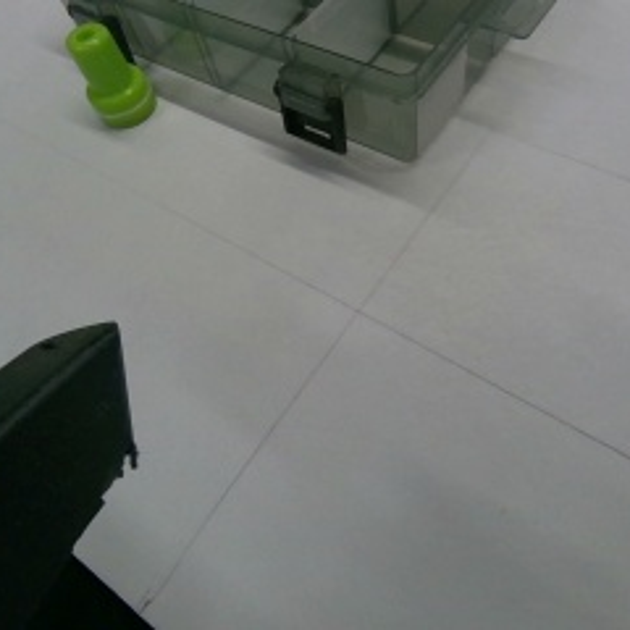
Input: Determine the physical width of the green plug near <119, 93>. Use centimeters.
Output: About 2.0 centimeters, judging by the image.
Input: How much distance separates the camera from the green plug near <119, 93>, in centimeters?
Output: Close to 23.7 centimeters.
